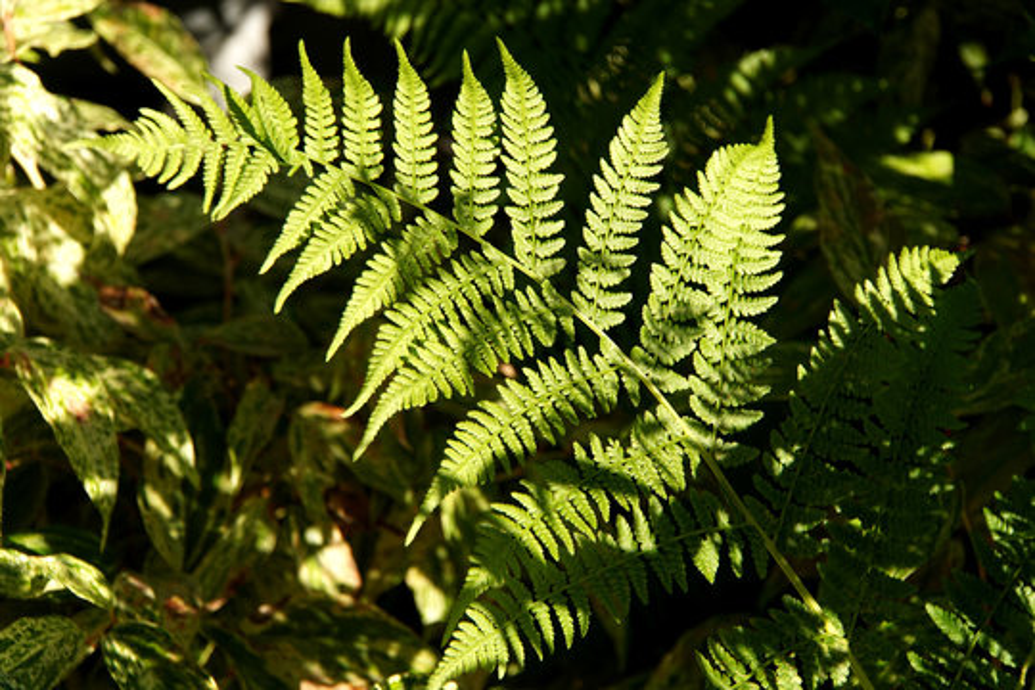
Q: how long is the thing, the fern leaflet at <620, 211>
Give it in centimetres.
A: 9.1cm.
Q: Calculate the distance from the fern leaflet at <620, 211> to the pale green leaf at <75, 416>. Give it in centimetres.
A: 24.0cm.
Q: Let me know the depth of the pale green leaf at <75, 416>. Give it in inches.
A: 23.7in.
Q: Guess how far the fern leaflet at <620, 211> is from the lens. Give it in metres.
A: 0.532m.
